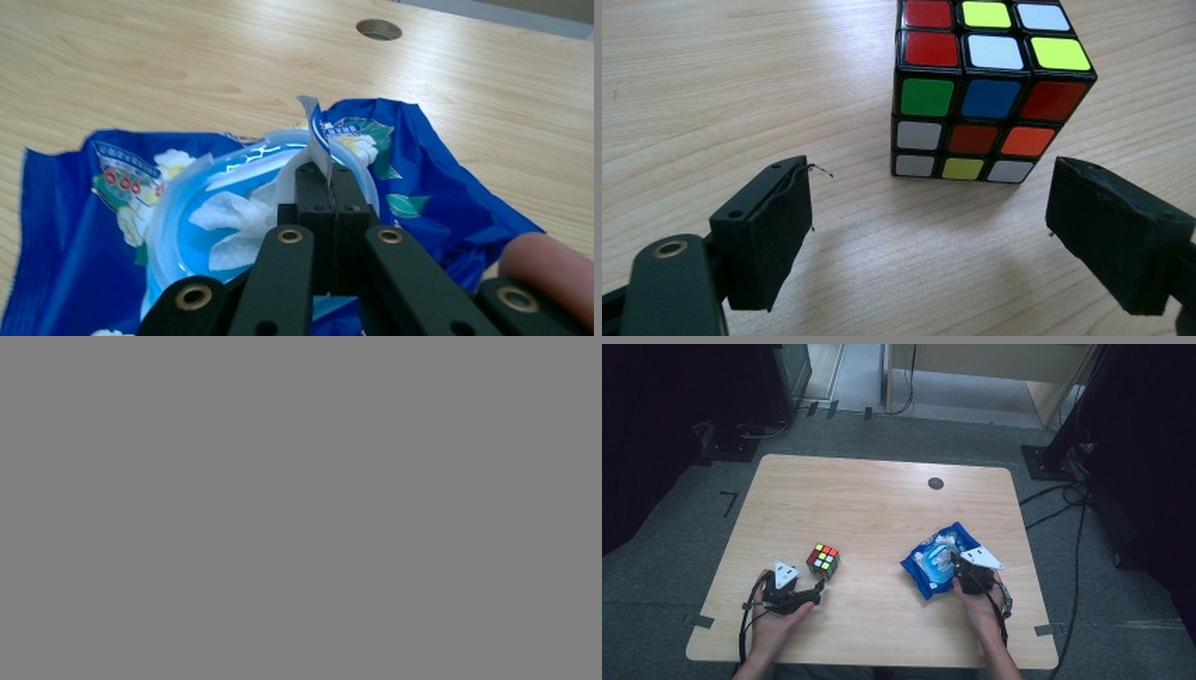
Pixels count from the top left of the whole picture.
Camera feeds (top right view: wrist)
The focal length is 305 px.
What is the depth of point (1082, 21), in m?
0.198
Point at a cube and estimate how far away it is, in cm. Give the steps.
Location: (987, 90)
Edges: (893, 86), (1085, 93)
Span in pixels = sqrt((1085 - 893)^2 + (93 - 86)^2) = 192 px
Physical span ≈ 4.9 cm
Distance from the camera = focal length * physical span / span in pixels = 305 * 4.9 / 192 = 7.8 cm
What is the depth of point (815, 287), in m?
0.104
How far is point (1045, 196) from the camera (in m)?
0.126
